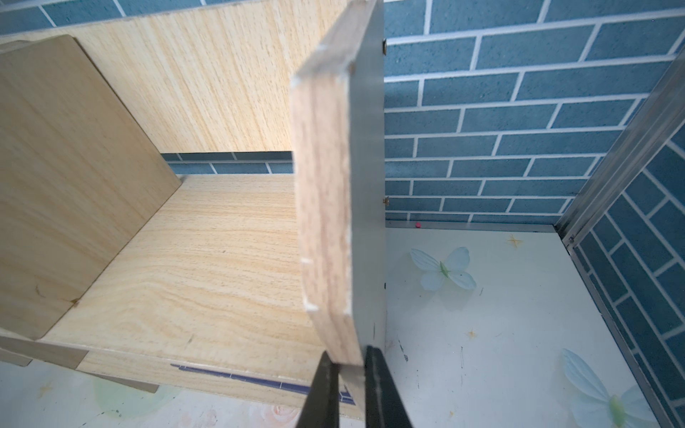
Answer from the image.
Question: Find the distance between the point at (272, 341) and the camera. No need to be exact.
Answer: About 12 centimetres

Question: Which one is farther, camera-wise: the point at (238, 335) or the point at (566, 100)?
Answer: The point at (566, 100)

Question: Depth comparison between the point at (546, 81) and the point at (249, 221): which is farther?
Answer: The point at (546, 81)

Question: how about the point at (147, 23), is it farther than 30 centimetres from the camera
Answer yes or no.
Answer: No

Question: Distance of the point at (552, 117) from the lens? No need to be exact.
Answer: About 35 centimetres

